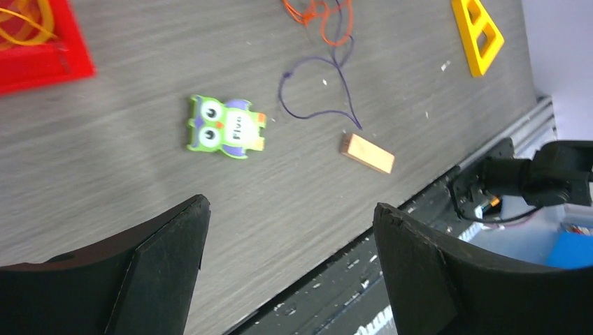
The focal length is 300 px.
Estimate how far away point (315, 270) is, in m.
0.349
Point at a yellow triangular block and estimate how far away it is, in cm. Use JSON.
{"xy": [474, 21], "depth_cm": 47.5}
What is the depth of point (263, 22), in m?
0.304
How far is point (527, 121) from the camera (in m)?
0.606
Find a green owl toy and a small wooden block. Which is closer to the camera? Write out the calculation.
Green owl toy: pixel (225, 125), depth: about 26.8 cm
Small wooden block: pixel (359, 149), depth: about 35.7 cm
Depths: 26.8 < 35.7
Closer to the camera: green owl toy
